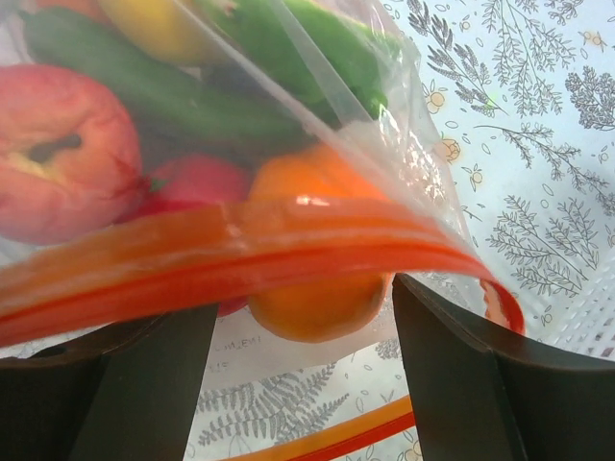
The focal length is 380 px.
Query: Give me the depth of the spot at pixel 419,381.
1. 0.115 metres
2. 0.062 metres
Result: 1.
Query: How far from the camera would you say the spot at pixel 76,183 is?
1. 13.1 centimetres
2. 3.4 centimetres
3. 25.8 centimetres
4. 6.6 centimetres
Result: 1.
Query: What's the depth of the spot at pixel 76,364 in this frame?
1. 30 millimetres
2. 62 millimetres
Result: 2.
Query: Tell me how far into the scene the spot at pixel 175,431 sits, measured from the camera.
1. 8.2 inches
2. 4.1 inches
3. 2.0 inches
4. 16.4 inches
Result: 2.
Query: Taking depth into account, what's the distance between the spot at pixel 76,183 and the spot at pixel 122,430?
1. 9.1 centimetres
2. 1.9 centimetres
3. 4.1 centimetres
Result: 1.
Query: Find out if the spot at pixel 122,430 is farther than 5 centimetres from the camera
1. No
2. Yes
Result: 2.
